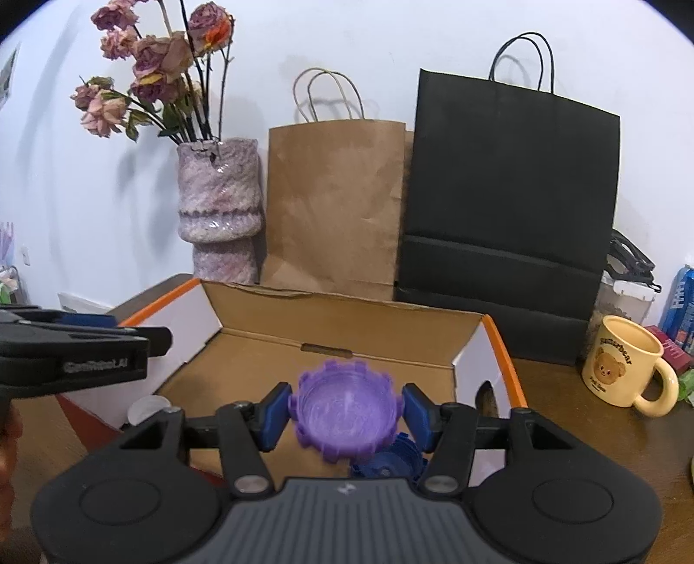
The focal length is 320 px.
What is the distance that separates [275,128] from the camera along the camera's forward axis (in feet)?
1.36

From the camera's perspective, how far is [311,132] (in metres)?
0.39

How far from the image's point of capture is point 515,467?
0.06 m

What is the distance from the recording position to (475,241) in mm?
335

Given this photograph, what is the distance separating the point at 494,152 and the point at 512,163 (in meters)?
0.02

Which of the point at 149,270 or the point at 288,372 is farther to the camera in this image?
the point at 149,270

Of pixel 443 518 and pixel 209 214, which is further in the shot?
pixel 209 214

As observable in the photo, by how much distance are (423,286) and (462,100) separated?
22.3 cm

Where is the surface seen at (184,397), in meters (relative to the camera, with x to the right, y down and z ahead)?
(-0.156, 0.080, 0.273)

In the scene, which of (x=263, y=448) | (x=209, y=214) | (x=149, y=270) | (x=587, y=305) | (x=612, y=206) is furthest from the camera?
(x=149, y=270)

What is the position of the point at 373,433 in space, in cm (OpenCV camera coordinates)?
(1.0, 4.9, 12.5)

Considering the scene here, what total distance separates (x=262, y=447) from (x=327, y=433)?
3.9 cm

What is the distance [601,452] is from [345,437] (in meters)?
0.27

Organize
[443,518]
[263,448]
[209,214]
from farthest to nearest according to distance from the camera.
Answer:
[209,214], [263,448], [443,518]

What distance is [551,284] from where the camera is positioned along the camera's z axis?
323 mm

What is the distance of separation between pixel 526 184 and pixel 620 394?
262mm

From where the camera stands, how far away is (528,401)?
0.29 m

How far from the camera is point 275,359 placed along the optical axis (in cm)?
34.0

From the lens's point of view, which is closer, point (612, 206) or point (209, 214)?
point (612, 206)

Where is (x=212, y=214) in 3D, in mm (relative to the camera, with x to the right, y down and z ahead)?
(-186, -137, 401)

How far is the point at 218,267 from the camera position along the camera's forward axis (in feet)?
1.47

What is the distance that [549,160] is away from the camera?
27.3cm

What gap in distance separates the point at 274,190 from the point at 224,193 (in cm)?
8.0
